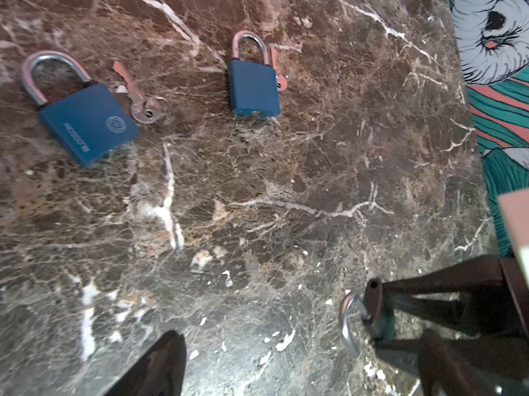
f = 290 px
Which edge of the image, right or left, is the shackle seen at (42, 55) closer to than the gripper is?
left
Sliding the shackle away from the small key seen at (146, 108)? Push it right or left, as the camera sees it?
left
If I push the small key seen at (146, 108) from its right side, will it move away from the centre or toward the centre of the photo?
away from the centre
